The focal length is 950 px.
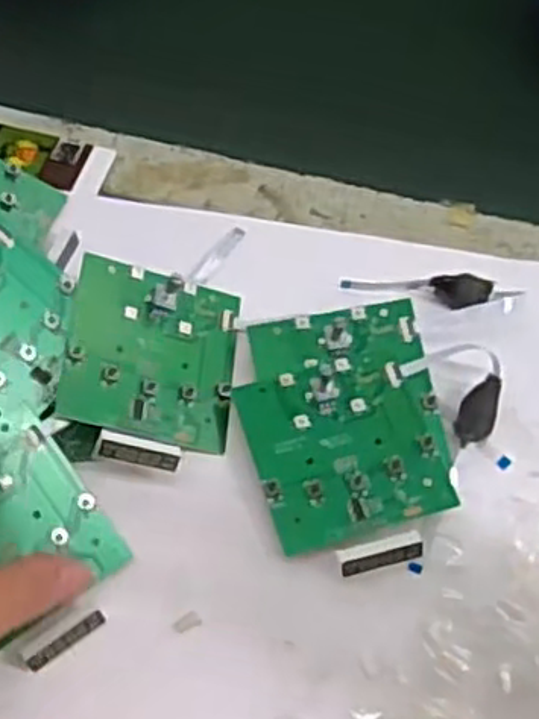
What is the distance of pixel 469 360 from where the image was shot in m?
0.419

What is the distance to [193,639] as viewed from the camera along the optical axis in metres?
0.367

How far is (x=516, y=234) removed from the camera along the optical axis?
48.0cm

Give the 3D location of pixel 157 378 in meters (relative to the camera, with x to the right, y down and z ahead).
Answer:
(-0.049, 0.009, 0.408)

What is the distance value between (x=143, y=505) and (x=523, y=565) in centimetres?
15.6

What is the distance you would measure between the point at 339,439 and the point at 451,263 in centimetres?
11.7

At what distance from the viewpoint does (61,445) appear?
15.49 inches

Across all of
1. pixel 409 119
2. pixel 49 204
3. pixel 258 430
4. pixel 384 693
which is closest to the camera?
pixel 384 693

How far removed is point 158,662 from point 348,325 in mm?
166

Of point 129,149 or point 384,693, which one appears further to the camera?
point 129,149

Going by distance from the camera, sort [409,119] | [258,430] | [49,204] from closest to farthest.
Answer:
[258,430]
[49,204]
[409,119]

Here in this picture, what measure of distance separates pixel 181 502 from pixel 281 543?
0.148 ft

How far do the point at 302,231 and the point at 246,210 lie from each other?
0.031 meters

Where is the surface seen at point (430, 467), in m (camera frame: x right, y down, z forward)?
(0.066, 0.046, 0.395)

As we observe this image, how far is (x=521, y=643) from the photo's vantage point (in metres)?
0.367

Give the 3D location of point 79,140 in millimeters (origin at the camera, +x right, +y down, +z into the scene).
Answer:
(-98, -112, 496)

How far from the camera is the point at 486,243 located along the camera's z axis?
477 mm

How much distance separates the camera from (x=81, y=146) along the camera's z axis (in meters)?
0.493

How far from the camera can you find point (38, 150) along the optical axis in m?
0.493

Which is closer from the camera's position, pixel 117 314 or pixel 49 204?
pixel 117 314

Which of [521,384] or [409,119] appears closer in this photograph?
[521,384]

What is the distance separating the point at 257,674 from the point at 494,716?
0.090 meters

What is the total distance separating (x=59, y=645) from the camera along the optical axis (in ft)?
1.162
